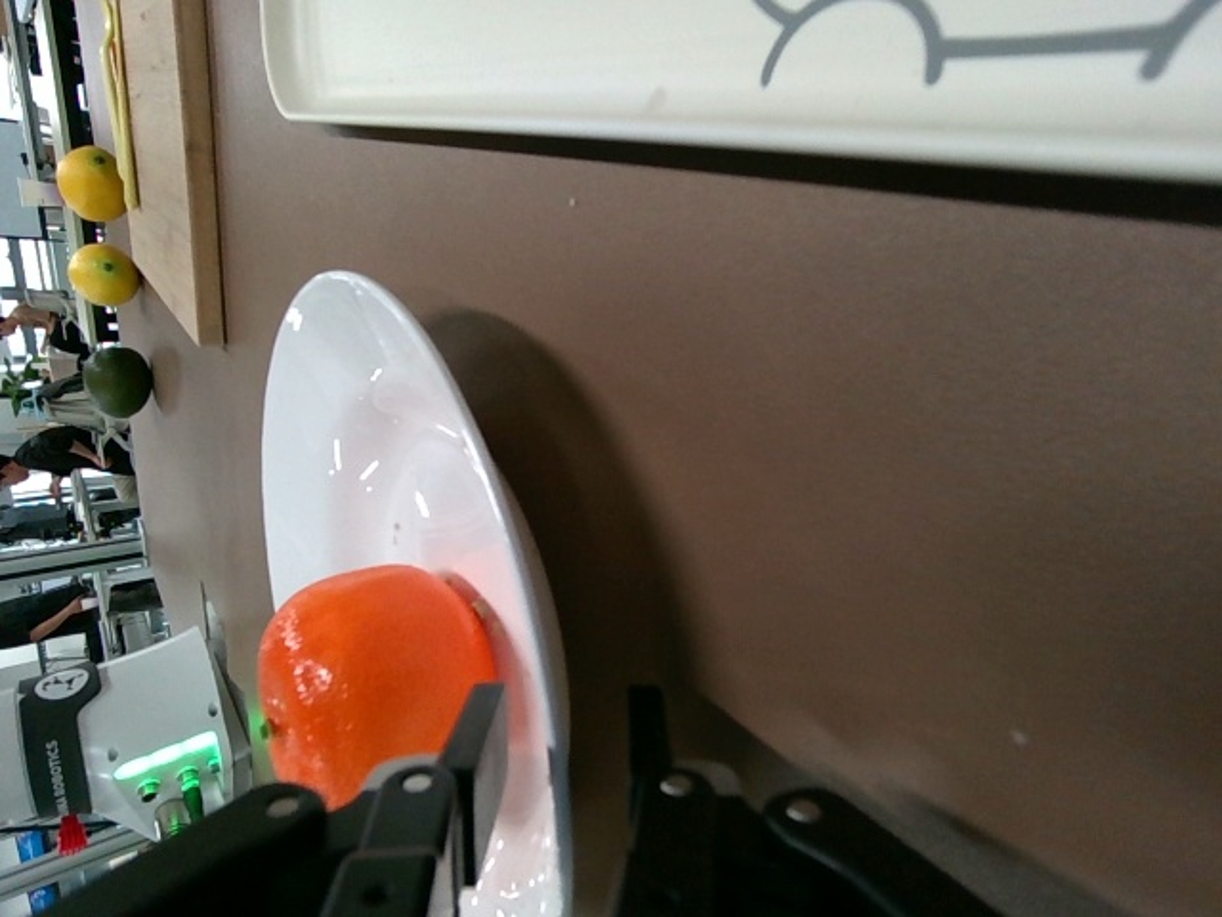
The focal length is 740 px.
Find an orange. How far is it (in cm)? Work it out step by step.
Pixel: (375, 654)
Opposite edges: (270, 726), (473, 612)
Span in the image = √((473 - 270)² + (726 - 612)²) = 233 px
True span ≈ 5.9 cm
Depth = focal length · true span / span in the image = 740 · 5.9 / 233 = 18.7 cm
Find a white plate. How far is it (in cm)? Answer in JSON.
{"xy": [379, 476], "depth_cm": 25.4}
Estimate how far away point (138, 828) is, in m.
0.625
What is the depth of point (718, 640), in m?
0.145
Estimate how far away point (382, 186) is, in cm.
24.9
